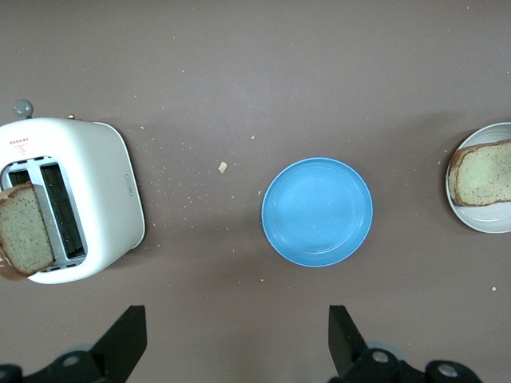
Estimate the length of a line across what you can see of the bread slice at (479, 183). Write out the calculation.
True span ≈ 10.8 cm
Opposite edges: (479, 144), (479, 206)
Apparent span = 206 - 144 = 62 px
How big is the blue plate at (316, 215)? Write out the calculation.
True span ≈ 19.7 cm
Opposite edges: (262, 212), (372, 212)
Apparent span = 372 - 262 = 110 px
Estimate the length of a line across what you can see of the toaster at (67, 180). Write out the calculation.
True span ≈ 21.0 cm
Opposite edges: (50, 118), (93, 273)
Apparent span = sqrt((93 - 50)^2 + (273 - 118)^2) = 161 px
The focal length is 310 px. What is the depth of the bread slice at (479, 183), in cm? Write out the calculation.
Distance = focal length * true span / apparent span = 310 * 10.8 / 62 = 54.0 cm
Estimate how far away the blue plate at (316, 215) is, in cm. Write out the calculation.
Distance = focal length * true span / apparent span = 310 * 19.7 / 110 = 55.5 cm
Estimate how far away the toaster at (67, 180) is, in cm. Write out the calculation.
Distance = focal length * true span / apparent span = 310 * 21.0 / 161 = 40.4 cm
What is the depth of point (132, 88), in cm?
53.4
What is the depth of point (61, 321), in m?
0.59
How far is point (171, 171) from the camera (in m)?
0.56
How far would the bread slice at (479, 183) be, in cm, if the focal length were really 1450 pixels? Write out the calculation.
Distance = focal length * true span / apparent span = 1450 * 10.8 / 62 = 252.6 cm
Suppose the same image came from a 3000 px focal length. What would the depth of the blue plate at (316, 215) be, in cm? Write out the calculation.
Distance = focal length * true span / apparent span = 3000 * 19.7 / 110 = 537.3 cm
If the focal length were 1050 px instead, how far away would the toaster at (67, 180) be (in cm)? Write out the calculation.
Distance = focal length * true span / apparent span = 1050 * 21.0 / 161 = 137.0 cm
